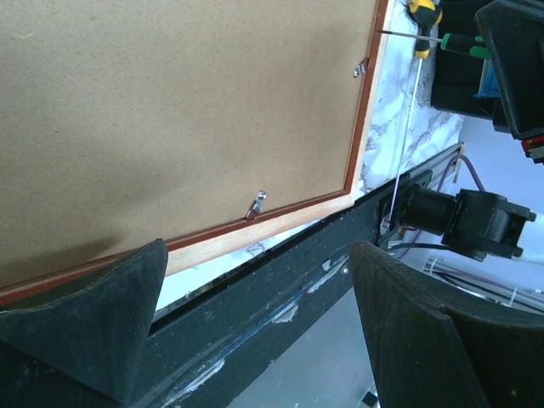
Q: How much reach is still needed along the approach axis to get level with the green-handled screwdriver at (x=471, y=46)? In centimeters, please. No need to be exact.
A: roughly 14 centimeters
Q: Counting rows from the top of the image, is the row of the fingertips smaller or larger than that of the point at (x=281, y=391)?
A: smaller
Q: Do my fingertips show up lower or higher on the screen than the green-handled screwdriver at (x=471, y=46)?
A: lower
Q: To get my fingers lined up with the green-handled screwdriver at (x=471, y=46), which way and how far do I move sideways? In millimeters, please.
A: right: 136 millimeters
